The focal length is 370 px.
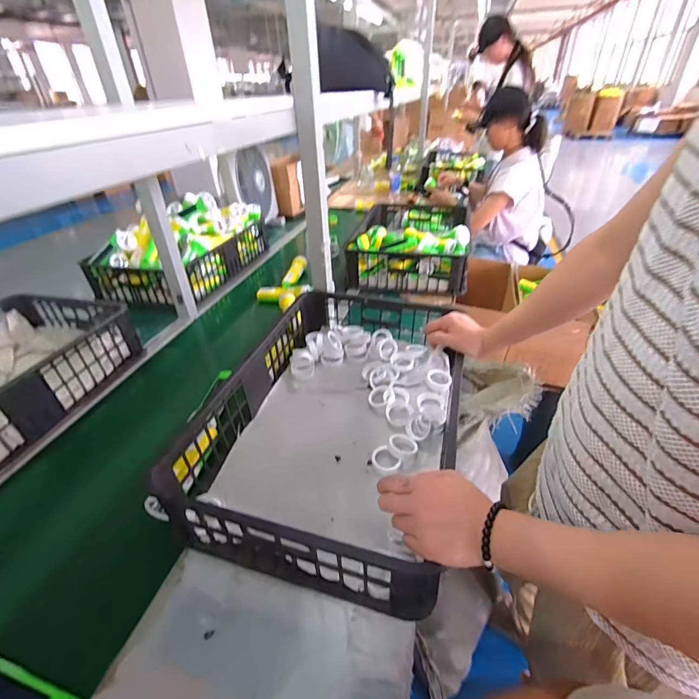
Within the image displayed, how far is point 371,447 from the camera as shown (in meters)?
0.668

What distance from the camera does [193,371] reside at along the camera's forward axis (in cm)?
109.5

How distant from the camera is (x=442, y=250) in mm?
1132

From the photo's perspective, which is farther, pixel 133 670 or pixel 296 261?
pixel 296 261

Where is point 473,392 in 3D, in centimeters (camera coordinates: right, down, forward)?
(35.2, 12.2, 104.0)

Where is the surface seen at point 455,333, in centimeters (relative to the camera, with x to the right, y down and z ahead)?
(19.8, -3.0, 68.6)

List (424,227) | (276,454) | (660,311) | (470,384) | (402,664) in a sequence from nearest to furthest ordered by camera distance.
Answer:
1. (660,311)
2. (402,664)
3. (276,454)
4. (470,384)
5. (424,227)

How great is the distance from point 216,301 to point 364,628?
3.435ft

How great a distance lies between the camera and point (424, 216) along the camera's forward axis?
1576 millimetres

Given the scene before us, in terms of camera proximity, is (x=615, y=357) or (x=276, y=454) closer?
(x=615, y=357)

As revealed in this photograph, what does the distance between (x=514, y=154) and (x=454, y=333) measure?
1341 millimetres

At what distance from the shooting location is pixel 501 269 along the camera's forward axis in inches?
52.72

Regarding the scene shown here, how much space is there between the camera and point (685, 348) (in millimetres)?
265

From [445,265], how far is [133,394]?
36.63 inches

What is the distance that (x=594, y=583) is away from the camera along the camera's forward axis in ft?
0.916

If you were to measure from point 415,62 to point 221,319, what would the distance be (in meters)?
2.114

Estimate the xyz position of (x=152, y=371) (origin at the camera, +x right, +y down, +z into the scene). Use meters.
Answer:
(-0.527, 0.059, 0.983)

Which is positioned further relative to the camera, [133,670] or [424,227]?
[424,227]

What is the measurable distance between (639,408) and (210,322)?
1153 mm

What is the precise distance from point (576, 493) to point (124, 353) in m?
0.943

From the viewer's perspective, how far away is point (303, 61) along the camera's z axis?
0.651m

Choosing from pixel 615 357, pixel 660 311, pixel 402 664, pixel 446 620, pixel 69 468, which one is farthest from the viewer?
pixel 446 620

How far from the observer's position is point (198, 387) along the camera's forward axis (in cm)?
110.8
